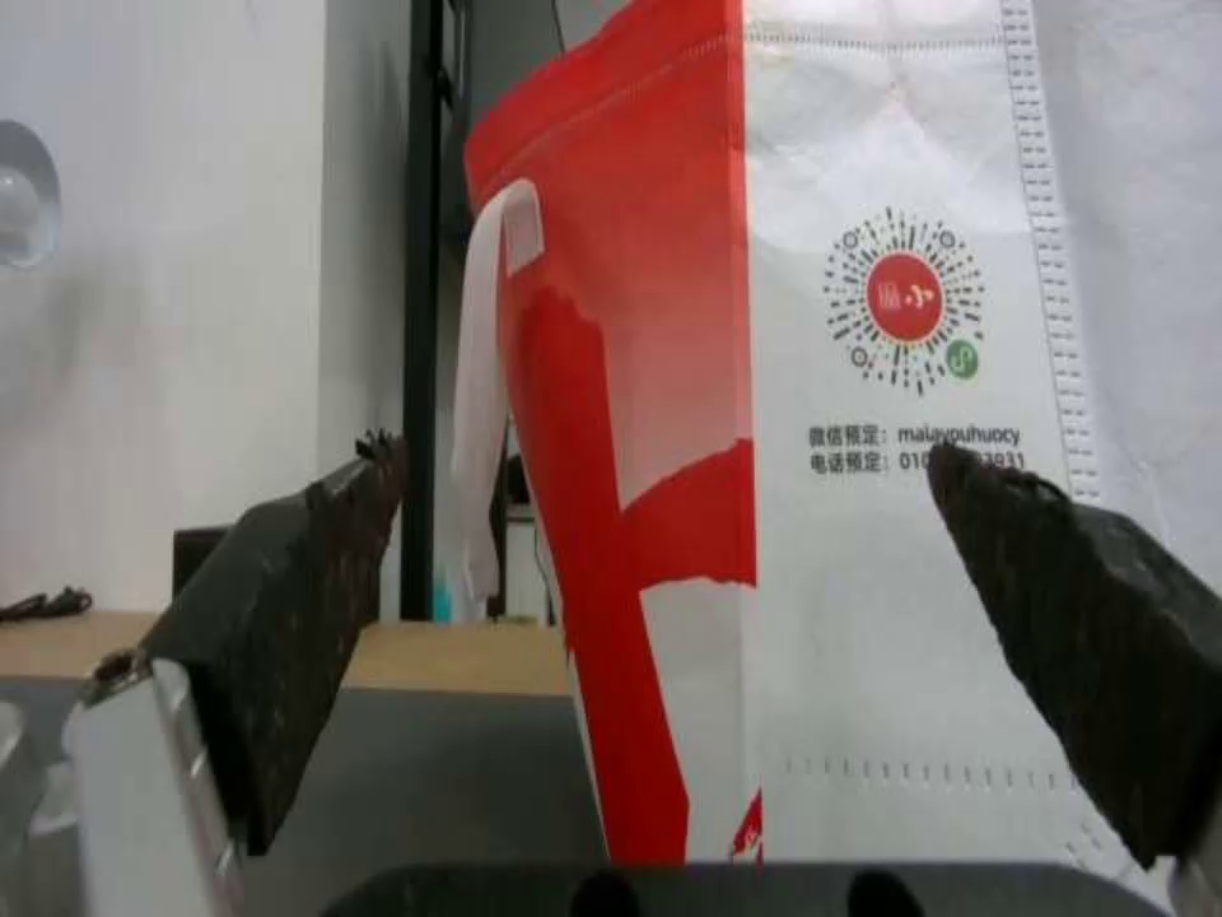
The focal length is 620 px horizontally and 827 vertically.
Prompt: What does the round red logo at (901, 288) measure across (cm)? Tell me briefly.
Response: Roughly 2.3 centimeters.

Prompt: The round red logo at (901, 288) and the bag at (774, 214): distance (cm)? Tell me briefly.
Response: Close to 4.2 centimeters.

